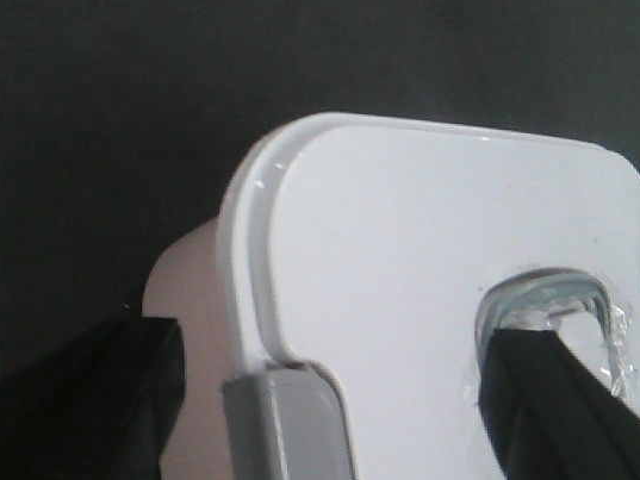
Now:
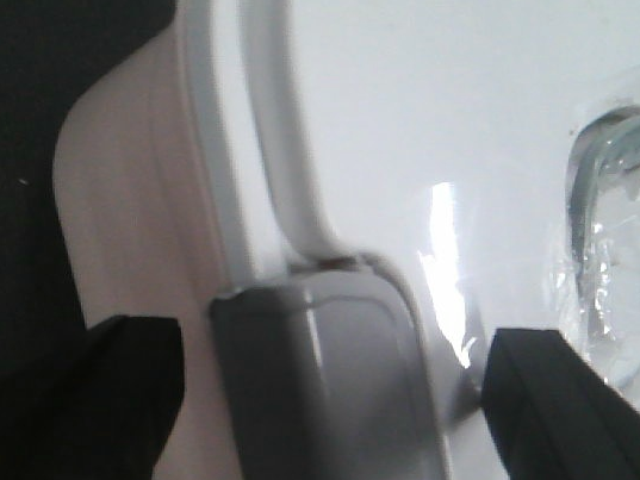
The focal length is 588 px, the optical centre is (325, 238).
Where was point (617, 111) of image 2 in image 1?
[532, 272]
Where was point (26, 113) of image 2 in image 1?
[132, 259]
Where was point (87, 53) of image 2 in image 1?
[176, 218]
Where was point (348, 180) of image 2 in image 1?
[301, 316]
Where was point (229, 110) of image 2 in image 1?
[238, 278]
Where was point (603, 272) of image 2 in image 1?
hidden
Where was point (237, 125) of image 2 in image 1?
[241, 286]
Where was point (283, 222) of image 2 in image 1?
[262, 338]
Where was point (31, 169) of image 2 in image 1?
[130, 297]
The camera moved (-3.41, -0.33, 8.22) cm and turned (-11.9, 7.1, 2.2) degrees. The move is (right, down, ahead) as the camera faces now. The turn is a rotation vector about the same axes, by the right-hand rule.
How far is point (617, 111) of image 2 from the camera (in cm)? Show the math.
Same point in image 1: (532, 272)
Lens distortion: small
Corrected for the turn = (532, 272) rotated by (11.9, -7.1, -2.2) degrees = (453, 144)
Shift in x = 453 - 617 = -164 px
Pixels from centre = 453 - 325 = 128 px
Depth = (focal length * move right - pixels from centre * move ahead) / shift = (588 * (-3.41) - 128 * 8.22) / (-164) = (-2005.08 - 1052.16) / (-164) = -3057.24 / (-164) = 18.6 cm
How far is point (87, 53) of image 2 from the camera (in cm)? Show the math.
Same point in image 1: (176, 218)
Lens distortion: small
Corrected for the turn = (176, 218) rotated by (11.9, -7.1, -2.2) degrees = (86, 97)
Shift in y = 97 - 53 = 44 px
Pixels from centre = 97 - 238 = -141 px
Depth = (focal length * move down - pixels from centre * move ahead) / shift = (588 * (-0.33) - (-141) * 8.22) / 44 = (-194.04 - (-1159.02)) / 44 = 964.98 / 44 = 21.9 cm
